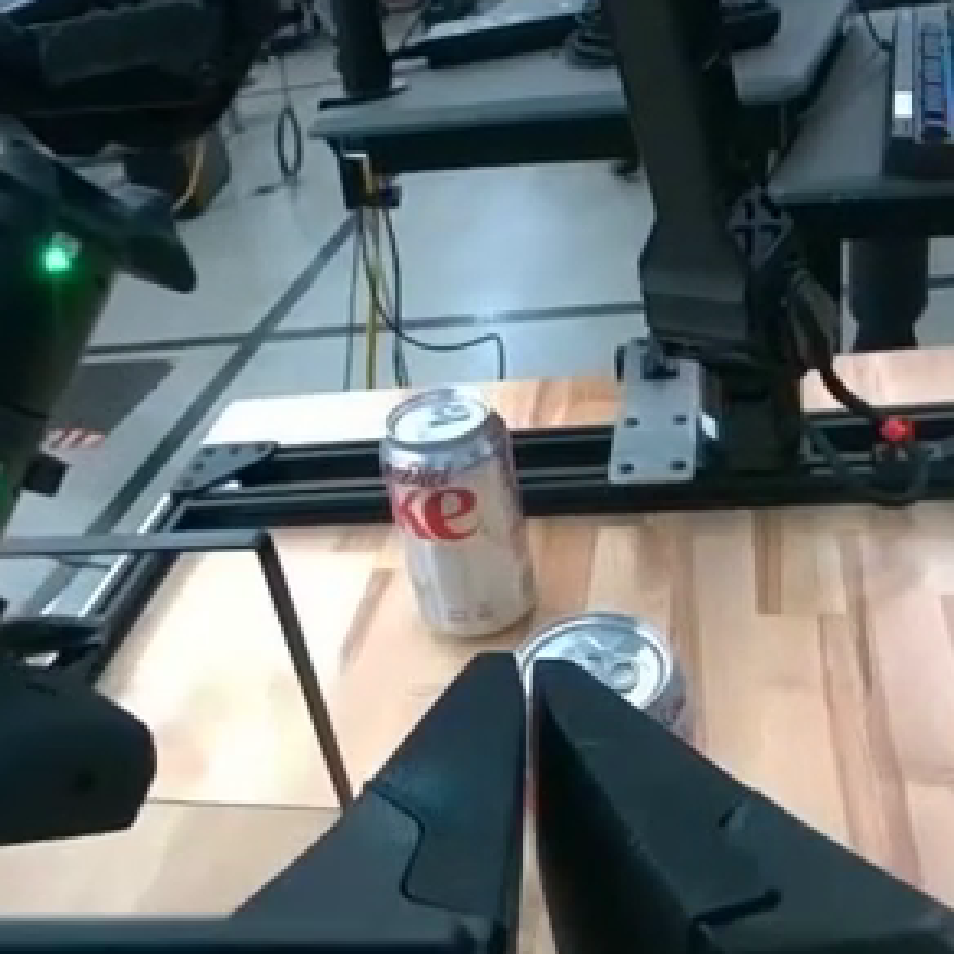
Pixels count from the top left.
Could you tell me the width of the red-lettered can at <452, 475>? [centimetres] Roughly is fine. Approximately 6 centimetres.
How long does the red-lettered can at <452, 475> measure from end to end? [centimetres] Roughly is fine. Approximately 13 centimetres.
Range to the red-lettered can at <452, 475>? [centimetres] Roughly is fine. Approximately 51 centimetres.
